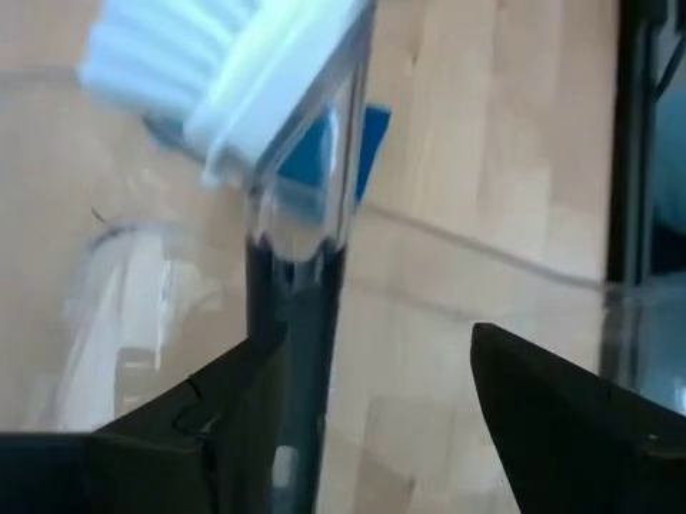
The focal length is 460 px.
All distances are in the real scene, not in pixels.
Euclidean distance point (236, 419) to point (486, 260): 22.2 centimeters
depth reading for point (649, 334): 29.5 centimeters
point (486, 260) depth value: 26.9 centimeters
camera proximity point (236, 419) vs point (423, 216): point (236, 419)
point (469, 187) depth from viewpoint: 27.2 centimeters
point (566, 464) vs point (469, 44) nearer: point (566, 464)
